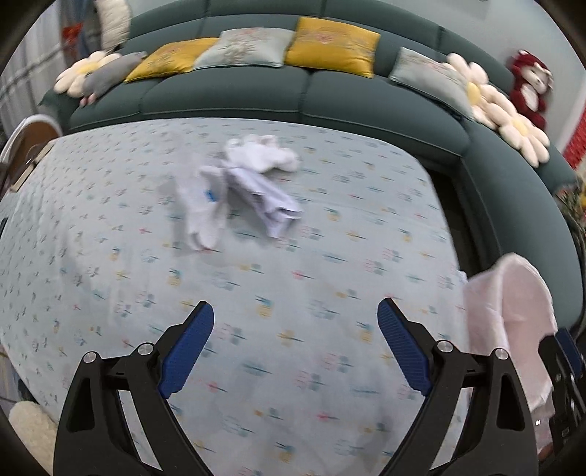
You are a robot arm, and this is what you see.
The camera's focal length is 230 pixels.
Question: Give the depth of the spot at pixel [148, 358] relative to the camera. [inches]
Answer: 2.4

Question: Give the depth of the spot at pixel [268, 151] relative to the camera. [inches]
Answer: 11.5

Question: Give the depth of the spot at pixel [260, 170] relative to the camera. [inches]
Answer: 11.0

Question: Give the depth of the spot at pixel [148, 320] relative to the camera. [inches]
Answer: 6.9

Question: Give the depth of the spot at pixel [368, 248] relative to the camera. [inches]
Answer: 9.6

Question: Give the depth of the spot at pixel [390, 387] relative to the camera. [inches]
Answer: 6.2

